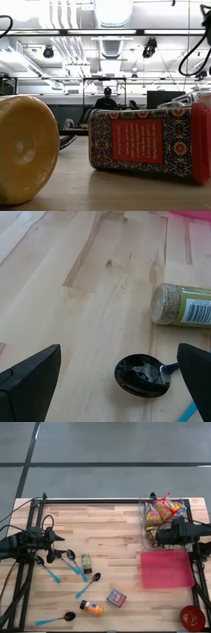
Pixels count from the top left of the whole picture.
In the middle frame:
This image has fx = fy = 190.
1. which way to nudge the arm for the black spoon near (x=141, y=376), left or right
The side of the gripper that the black spoon near (x=141, y=376) is on is the right.
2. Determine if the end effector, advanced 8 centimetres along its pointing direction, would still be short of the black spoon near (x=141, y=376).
No
